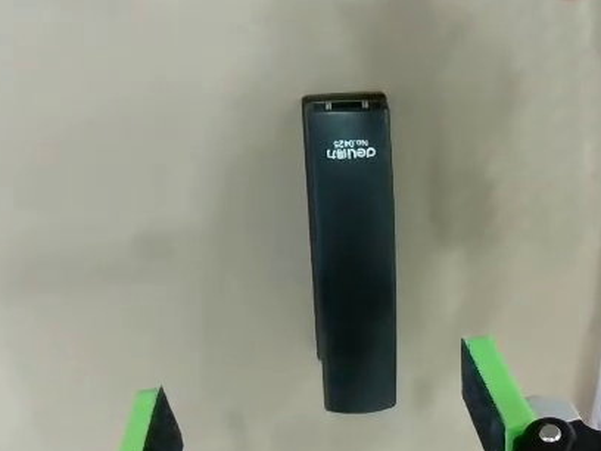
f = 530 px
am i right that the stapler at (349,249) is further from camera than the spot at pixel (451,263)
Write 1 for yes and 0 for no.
0

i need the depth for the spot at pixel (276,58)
~199 millimeters

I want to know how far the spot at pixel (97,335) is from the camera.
~246 millimeters

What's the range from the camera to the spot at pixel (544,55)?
~196 millimeters

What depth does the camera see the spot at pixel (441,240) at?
~226 millimeters

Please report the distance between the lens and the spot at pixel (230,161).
~215 millimeters

